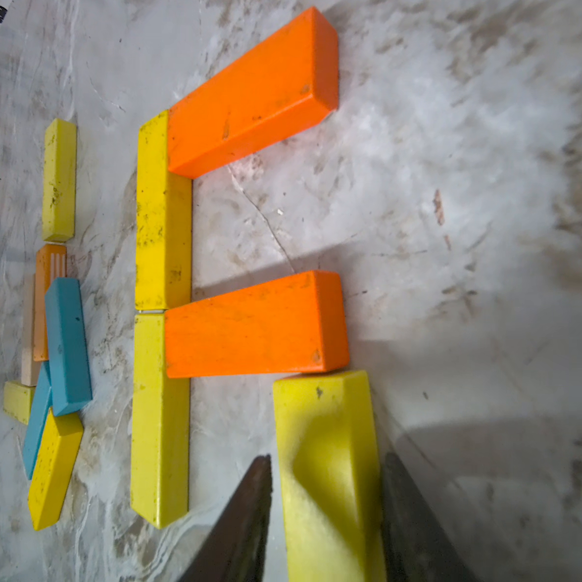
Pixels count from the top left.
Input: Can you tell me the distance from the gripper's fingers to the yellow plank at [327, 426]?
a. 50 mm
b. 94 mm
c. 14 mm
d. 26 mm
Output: c.
